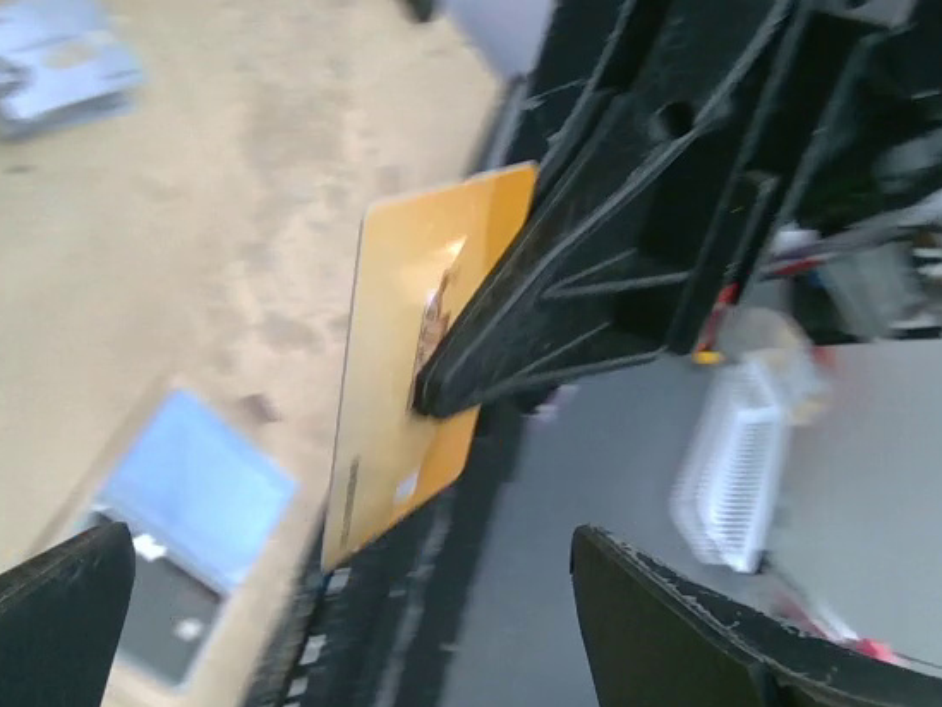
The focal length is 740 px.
**Question:** In which lateral direction, left or right, does the gold card at column 438, row 232 sit relative to the gripper?
**Answer:** Right

**Question:** Moving forward 60 millimetres along where it's aimed, does the hand stay short of the gold card at column 438, row 232?
**Answer:** No

